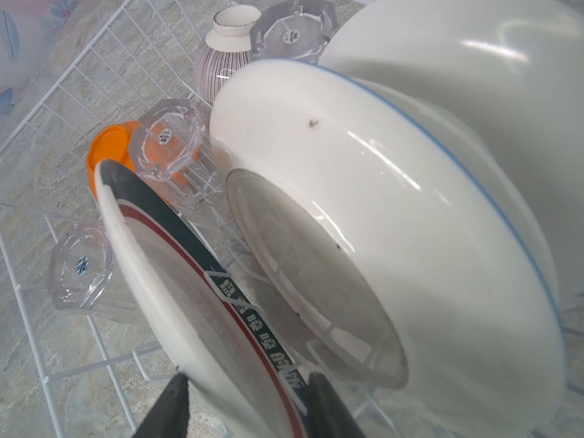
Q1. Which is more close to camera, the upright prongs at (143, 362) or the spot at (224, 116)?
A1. spot at (224, 116)

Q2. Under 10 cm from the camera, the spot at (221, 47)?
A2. nope

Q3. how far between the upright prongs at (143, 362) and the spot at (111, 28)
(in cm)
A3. 53.5

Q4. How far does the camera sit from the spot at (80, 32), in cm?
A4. 51.6

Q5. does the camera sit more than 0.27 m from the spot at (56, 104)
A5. yep

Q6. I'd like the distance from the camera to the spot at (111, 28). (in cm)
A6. 49.3

